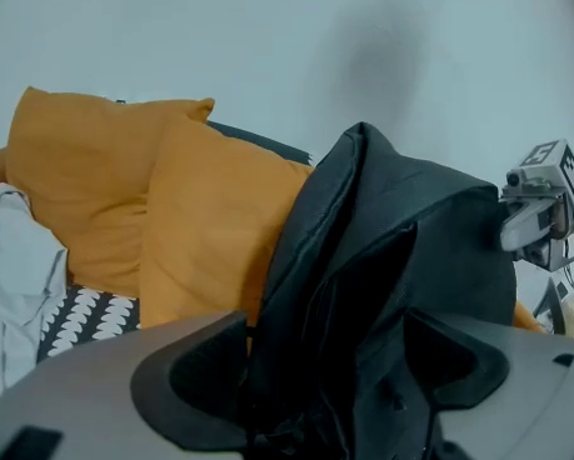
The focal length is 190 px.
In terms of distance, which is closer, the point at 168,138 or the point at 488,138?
the point at 168,138

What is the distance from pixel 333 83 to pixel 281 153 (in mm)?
219

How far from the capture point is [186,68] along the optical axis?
35.2cm

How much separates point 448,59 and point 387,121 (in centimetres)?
31.1

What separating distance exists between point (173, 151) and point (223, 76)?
27.8 centimetres

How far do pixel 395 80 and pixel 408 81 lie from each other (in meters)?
0.04

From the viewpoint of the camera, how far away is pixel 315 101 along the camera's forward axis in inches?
15.92

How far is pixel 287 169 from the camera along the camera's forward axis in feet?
0.96

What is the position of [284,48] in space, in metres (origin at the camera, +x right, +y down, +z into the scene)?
(-0.029, -0.418, 0.338)

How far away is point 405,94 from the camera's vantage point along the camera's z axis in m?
0.38

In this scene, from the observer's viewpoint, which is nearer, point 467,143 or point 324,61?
point 324,61

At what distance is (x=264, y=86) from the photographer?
0.39 m

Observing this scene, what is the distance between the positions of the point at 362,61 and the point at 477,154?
565mm

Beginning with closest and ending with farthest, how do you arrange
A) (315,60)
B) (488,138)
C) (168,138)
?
(168,138) → (315,60) → (488,138)

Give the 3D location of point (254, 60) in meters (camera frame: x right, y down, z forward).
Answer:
(-0.096, -0.386, 0.354)

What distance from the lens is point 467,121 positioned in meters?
0.40

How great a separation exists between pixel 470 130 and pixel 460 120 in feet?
0.24

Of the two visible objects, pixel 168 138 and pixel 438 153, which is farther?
pixel 438 153

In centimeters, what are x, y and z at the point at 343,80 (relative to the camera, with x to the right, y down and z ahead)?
(12.1, -37.1, 37.5)

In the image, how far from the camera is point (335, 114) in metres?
0.42

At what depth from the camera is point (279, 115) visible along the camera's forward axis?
1.385ft

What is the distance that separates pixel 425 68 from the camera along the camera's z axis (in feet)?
1.09

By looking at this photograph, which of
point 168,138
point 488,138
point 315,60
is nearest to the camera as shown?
point 168,138
